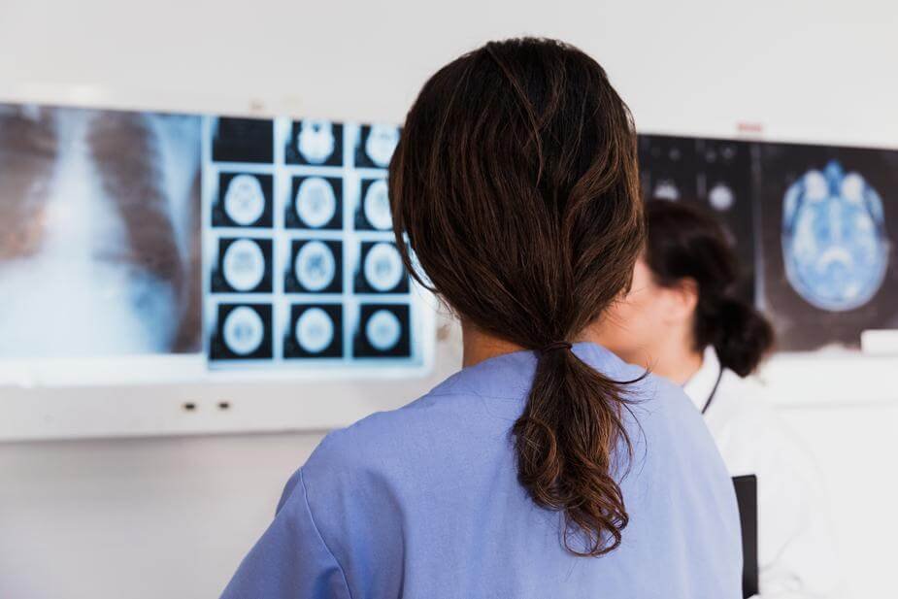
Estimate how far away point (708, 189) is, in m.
1.53
